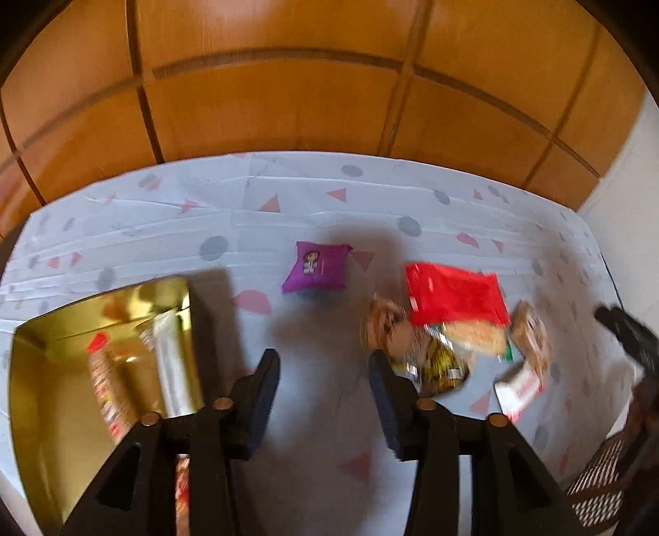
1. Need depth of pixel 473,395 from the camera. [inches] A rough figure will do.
around 7 inches
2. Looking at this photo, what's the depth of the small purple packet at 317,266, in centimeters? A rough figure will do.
around 21 centimeters
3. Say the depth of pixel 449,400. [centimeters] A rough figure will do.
around 19 centimeters
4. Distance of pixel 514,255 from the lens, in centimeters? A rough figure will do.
around 30 centimeters
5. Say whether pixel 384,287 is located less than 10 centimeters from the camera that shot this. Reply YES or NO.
NO
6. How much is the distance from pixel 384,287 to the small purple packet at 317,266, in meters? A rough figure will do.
around 0.07 meters
